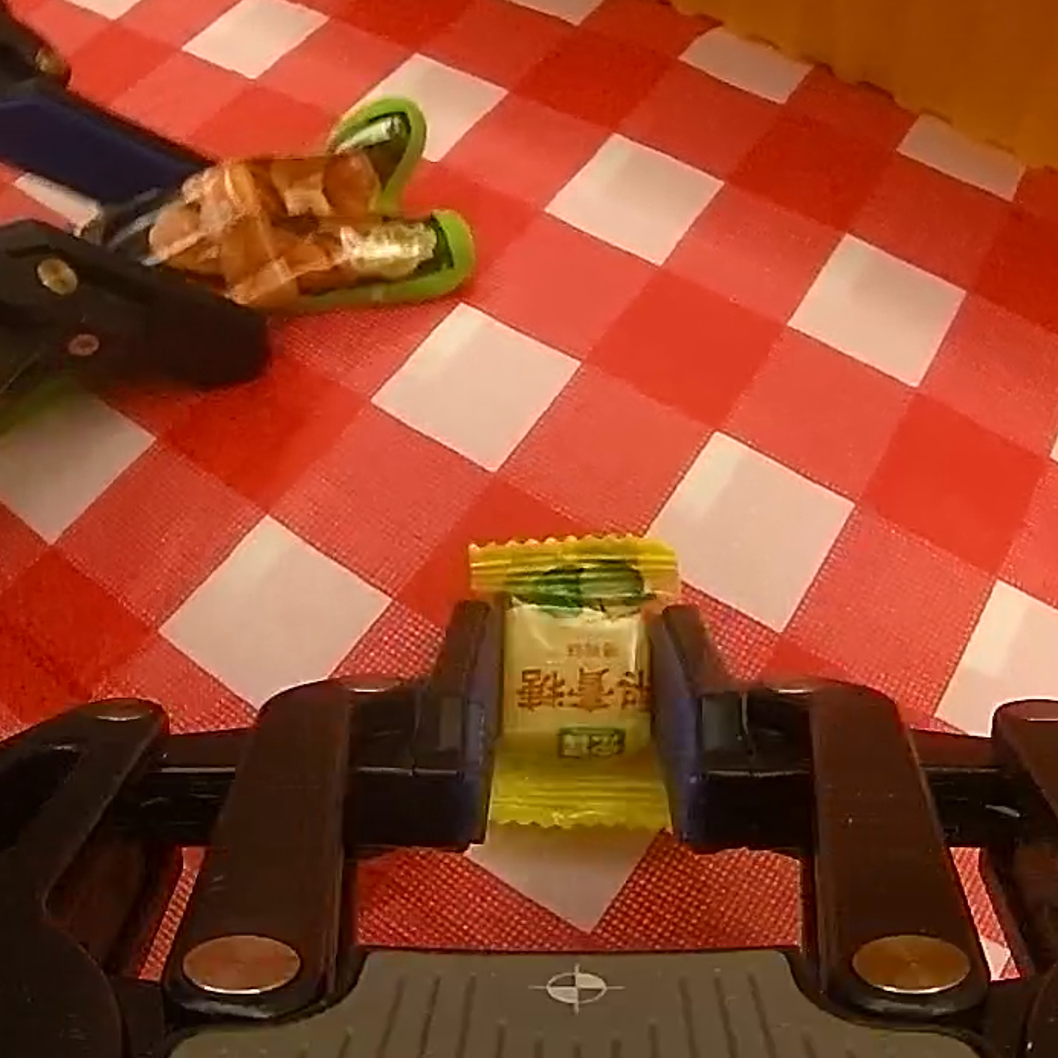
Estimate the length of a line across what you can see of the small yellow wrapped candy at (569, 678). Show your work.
True span ≈ 4.1 cm
Endpoints: (564, 831), (574, 537)
Span in the image = √((574 - 564)² + (831 - 537)²) = 294 px
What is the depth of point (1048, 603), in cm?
17.9
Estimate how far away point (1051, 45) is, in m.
0.206
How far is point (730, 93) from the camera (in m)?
0.256
